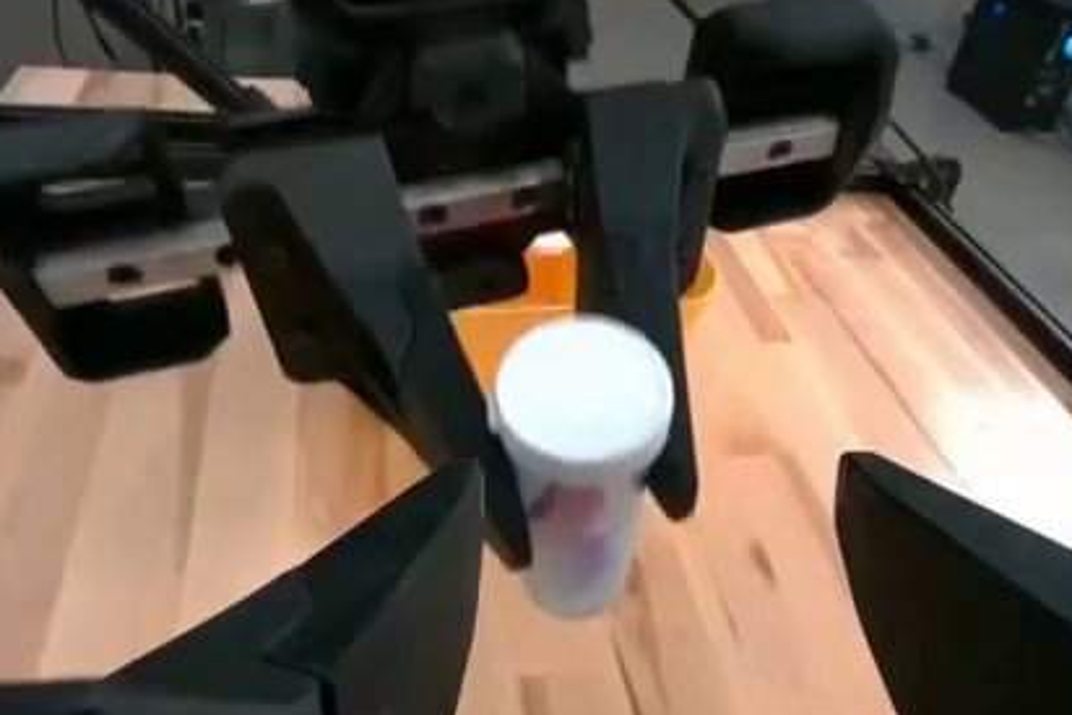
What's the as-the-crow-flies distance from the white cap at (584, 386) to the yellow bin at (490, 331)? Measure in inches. Looks like 11.5 in.
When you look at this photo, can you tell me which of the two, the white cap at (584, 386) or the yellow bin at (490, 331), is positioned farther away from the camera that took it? The yellow bin is the more distant one.
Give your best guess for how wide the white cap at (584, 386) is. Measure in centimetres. Just about 2.6 cm.
